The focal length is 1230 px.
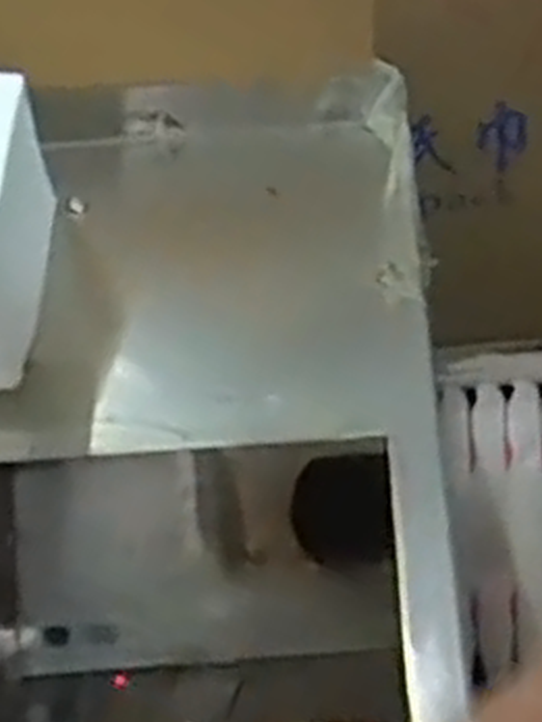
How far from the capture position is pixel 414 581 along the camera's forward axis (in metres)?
0.426

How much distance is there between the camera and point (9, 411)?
0.485 meters

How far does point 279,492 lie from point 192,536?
0.045 metres

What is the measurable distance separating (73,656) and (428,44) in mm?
364

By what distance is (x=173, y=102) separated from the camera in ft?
1.832

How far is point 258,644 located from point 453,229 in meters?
0.306

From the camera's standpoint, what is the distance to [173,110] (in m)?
0.561

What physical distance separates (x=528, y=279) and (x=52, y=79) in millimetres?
370

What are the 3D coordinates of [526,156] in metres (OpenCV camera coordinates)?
(0.154, -0.123, 0.728)

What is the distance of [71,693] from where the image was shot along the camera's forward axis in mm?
587

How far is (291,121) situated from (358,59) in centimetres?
4.3

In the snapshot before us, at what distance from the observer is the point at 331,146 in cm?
56.6

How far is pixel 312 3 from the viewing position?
52.4cm

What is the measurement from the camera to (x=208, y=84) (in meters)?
0.553

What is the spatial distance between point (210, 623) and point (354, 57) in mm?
267

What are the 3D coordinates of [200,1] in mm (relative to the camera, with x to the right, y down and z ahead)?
(-31, -157, 523)

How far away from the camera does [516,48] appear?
665 millimetres

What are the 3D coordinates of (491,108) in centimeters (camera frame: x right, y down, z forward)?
(12.8, -14.7, 70.1)
